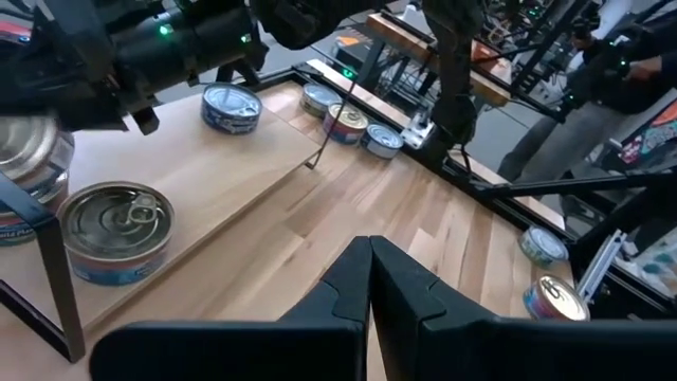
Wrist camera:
### I'm trying to figure out if point (178, 130) or point (129, 205) is closer to the camera. Which?
Point (129, 205).

### Work out how far point (55, 313) is from the camera's viewpoint. [cm] No need to be exact. Write numbers in words.
Twenty-nine centimetres.

### What's the depth of point (373, 364) in this frame in cm? No need to be exact. Write numbers in words.
Thirty-eight centimetres.

### What's the depth of point (294, 90) in this frame in cm? No need to be exact. Write numbers in words.
Seventy-six centimetres.

### For the log: distance between point (553, 171) and point (249, 288) in cm? No need to be exact. Write numbers in words.
One hundred eighty-one centimetres.

